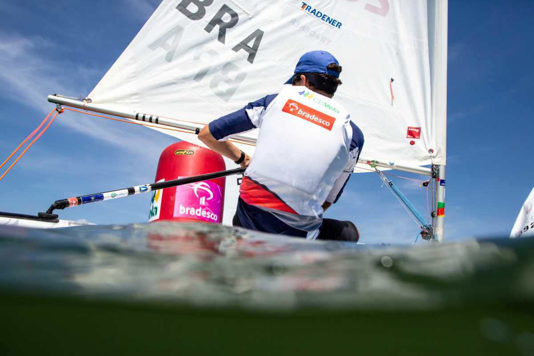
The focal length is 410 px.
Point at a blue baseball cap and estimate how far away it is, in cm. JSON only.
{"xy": [315, 64], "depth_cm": 191.6}
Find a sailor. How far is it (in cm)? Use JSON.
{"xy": [293, 153], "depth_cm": 167.9}
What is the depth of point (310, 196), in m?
1.713
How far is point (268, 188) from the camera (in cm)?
171.3
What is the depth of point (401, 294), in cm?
84.7
